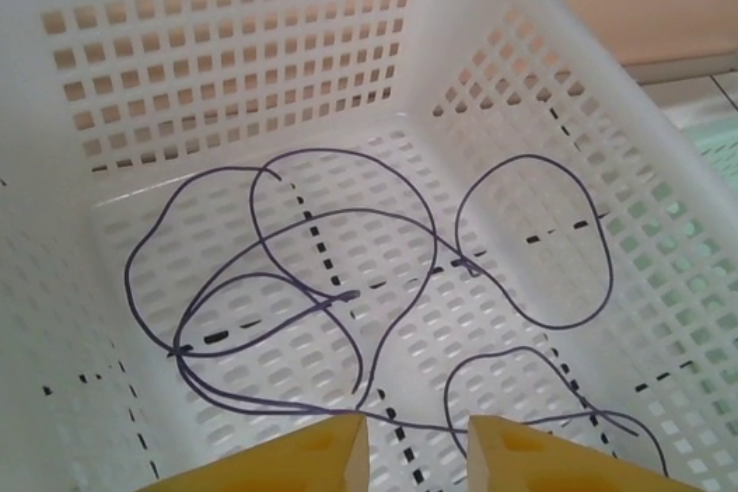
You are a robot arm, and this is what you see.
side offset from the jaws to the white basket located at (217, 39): left: 0.084 metres
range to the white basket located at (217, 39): 0.234 metres
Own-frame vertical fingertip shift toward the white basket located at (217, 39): up
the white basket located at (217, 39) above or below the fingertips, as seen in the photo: above
